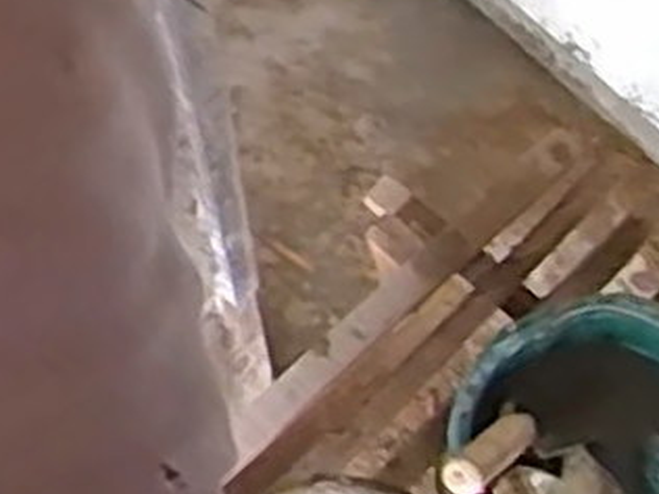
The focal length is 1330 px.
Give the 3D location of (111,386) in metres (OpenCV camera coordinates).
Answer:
(-0.037, 0.023, 0.221)

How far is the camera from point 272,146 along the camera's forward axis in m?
2.199

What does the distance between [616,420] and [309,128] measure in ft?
3.767

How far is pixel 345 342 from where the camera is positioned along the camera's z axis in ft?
4.265

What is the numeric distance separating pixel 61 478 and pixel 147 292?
35mm

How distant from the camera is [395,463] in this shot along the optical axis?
1.210 meters

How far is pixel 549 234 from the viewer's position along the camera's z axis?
1326 mm

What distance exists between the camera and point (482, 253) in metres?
1.337

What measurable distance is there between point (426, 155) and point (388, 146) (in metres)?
0.069

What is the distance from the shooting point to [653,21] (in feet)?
6.234

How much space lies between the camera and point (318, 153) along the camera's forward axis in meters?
2.170

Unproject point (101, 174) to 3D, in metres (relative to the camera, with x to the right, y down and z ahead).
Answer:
(-0.037, -0.012, 0.214)

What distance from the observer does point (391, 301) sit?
4.209ft

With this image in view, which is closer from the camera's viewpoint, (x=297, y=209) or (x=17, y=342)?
(x=17, y=342)

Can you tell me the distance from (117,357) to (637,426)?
3.111 feet

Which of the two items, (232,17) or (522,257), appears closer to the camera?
(522,257)

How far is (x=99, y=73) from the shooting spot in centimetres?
21.1

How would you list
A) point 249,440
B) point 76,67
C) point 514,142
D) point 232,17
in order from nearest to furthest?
point 76,67 < point 249,440 < point 514,142 < point 232,17

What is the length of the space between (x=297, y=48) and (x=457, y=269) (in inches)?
38.39

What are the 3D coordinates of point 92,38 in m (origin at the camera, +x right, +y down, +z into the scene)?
(-0.037, -0.033, 0.210)

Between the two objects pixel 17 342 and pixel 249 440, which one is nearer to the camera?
pixel 17 342

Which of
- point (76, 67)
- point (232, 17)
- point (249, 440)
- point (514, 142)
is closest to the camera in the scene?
point (76, 67)

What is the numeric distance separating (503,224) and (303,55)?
0.944 metres
